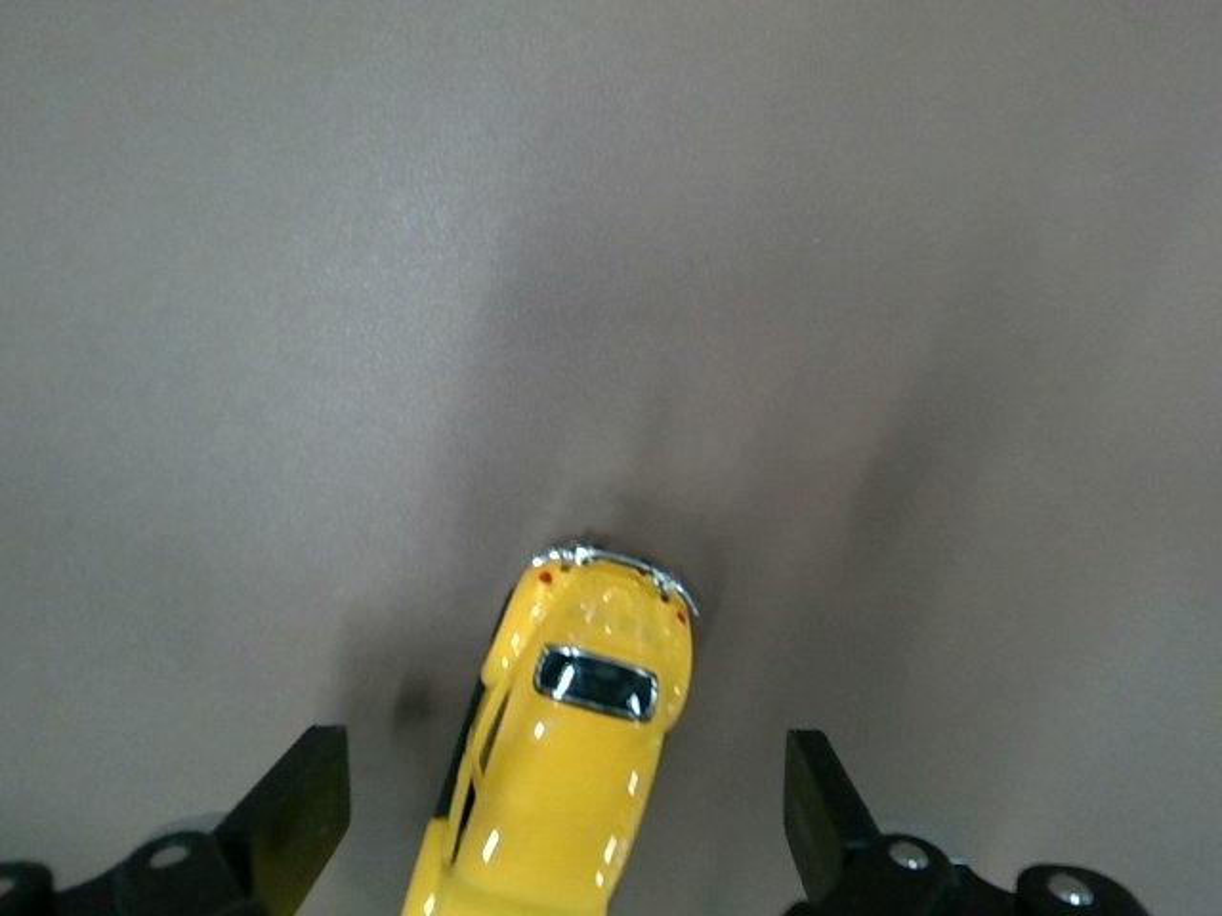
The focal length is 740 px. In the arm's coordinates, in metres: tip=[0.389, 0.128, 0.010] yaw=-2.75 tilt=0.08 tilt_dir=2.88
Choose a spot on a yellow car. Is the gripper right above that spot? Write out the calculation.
Yellow car: pixel (566, 766)
Going straight down, the gripper lands at: (570, 745)
Offset right in the picture ≈ -0.001 m
Offset up in the picture ≈ 0.012 m (as if seen from straight overhead; perspective puts the point's pixel below the landing spot)
Picture right, in the arm's axes = (cos(yaw), sin(yaw)) = (cos(-2.75), sin(-2.75)) = (-0.924, -0.382)
Picture up, in the arm's axes = (-sin(yaw), cos(yaw)) = (0.382, -0.924)
Move = offset right · picture right + offset up · picture up = -0.001 · (-0.924, -0.382) + 0.012 · (0.382, -0.924) = (0.006, -0.011) m
Target = tip + move = (0.389, 0.128) + (0.006, -0.011) = (0.395, 0.117) m
Length of the move = √(0.006² + (-0.011)²) = 0.013 m
Lined up (within 0.02 m)? 0.013 < 0.02, so yes
